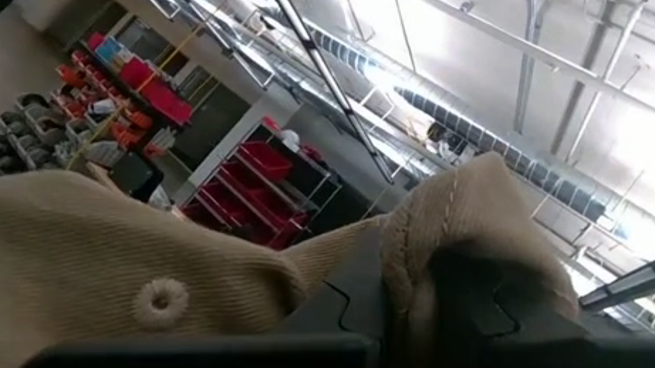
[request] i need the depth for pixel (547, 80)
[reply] around 10.9 feet
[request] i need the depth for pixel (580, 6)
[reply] around 8.3 feet
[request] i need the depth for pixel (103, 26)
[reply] around 17.5 feet
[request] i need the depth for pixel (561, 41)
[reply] around 9.5 feet
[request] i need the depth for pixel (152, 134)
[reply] around 10.0 feet
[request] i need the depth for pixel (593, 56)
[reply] around 9.1 feet
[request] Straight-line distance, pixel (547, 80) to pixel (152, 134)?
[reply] around 9.3 feet
